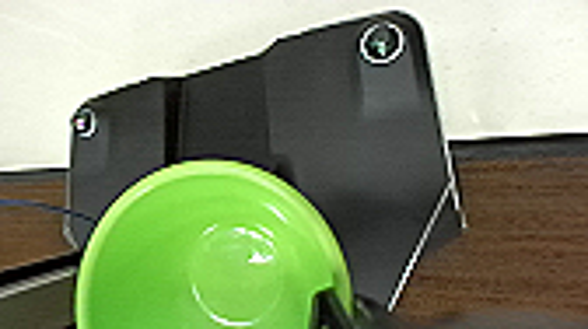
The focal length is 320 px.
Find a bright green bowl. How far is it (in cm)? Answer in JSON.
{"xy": [211, 257], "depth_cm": 17.4}
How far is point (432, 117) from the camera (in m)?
0.388
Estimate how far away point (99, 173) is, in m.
0.575
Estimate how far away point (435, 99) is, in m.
0.390
